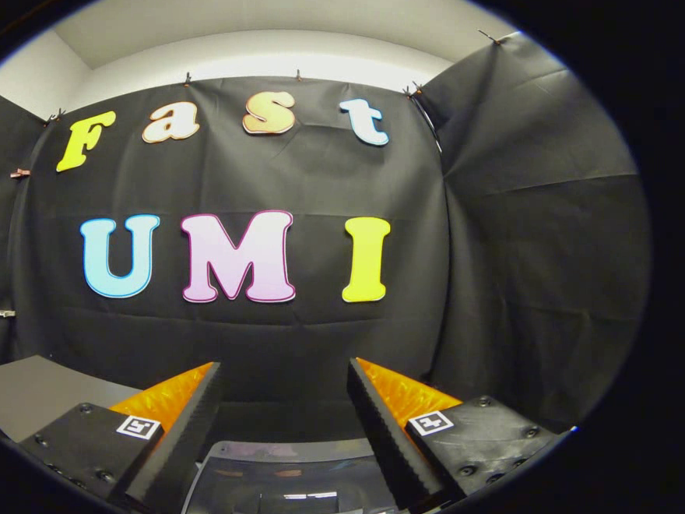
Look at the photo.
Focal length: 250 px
camera-to-point (328, 333) distance: 31.9 inches.
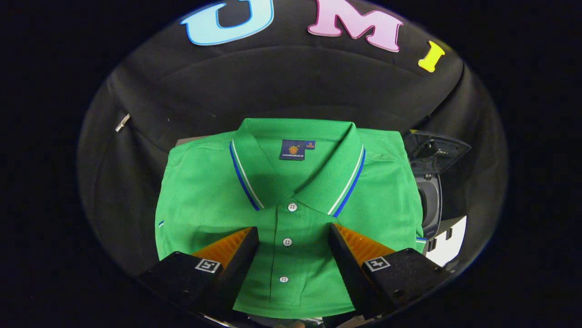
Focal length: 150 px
camera-to-point (405, 118) distance: 26.8 inches.
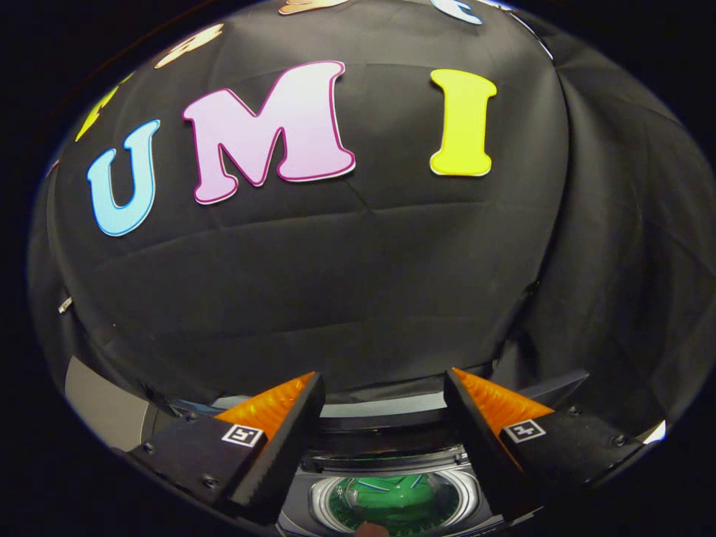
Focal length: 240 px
camera-to-point (222, 174) distance: 17.4 inches.
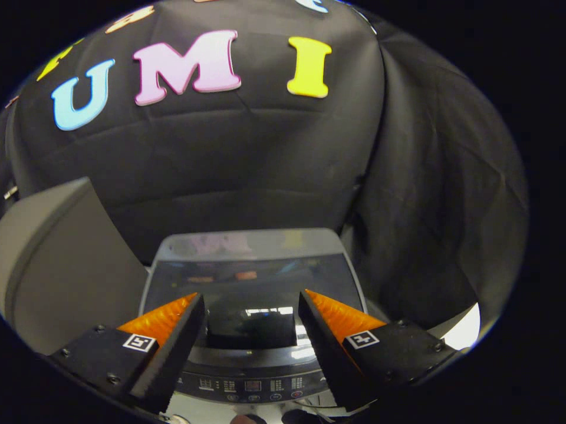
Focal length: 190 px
camera-to-point (239, 135) distance: 23.8 inches.
